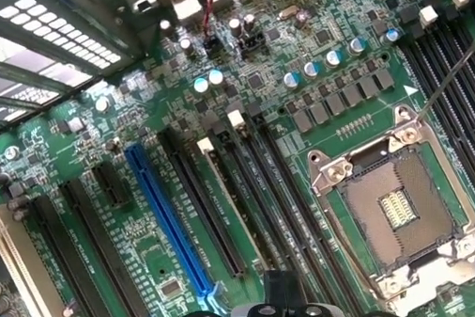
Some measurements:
1. Range to the stick (centimetres)?
Approximately 21 centimetres.
2. Range to the cpu socket (centimetres)?
Approximately 21 centimetres.
3. The cpu socket less wide than 3.7 centimetres?
No.
